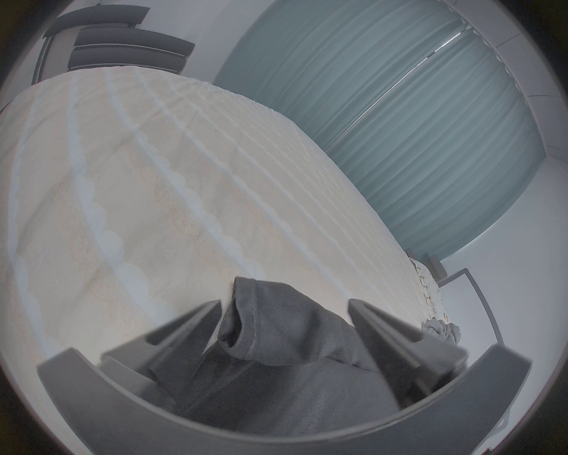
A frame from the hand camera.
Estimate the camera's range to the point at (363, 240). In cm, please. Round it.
about 40 cm
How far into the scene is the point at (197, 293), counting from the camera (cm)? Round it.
about 9 cm
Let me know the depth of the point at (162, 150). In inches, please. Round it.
about 5 in
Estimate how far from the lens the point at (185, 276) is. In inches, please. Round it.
about 4 in
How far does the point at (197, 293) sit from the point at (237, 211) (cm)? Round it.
about 9 cm
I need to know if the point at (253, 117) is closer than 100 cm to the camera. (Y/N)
Y
